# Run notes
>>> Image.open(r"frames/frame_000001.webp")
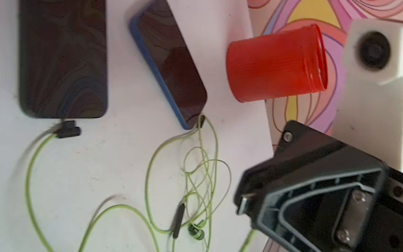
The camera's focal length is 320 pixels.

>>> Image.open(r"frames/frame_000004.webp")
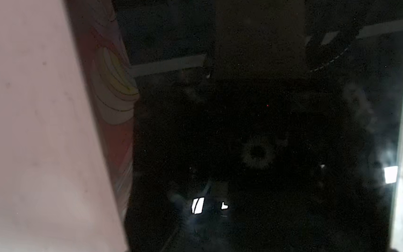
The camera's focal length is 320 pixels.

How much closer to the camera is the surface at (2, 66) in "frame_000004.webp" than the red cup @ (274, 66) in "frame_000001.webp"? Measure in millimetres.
399
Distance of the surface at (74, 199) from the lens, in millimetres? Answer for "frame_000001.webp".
273
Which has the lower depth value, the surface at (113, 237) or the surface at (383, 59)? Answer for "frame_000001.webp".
surface at (383, 59)
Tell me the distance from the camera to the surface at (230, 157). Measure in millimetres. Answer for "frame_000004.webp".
77
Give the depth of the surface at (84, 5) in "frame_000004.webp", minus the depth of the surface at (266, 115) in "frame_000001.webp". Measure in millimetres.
-593
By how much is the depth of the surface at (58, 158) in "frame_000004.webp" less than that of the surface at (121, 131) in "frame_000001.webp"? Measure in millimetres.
226
